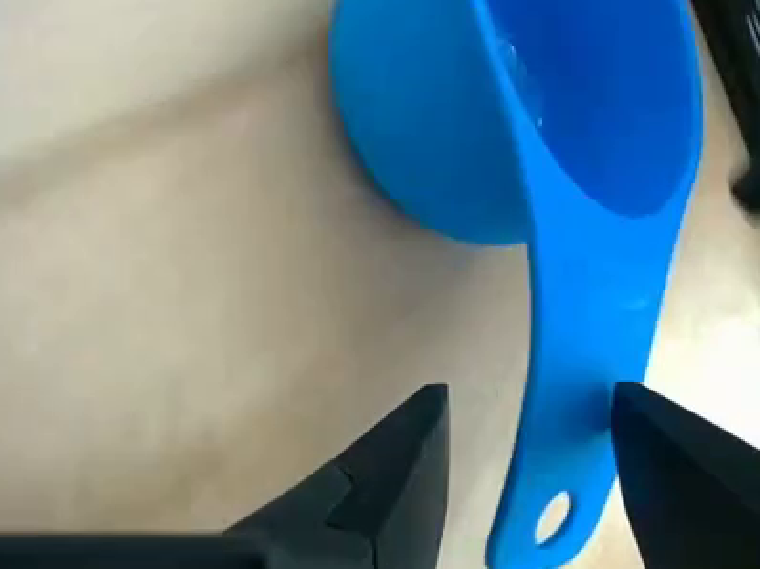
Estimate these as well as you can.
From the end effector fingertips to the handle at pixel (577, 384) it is 0.012 m.
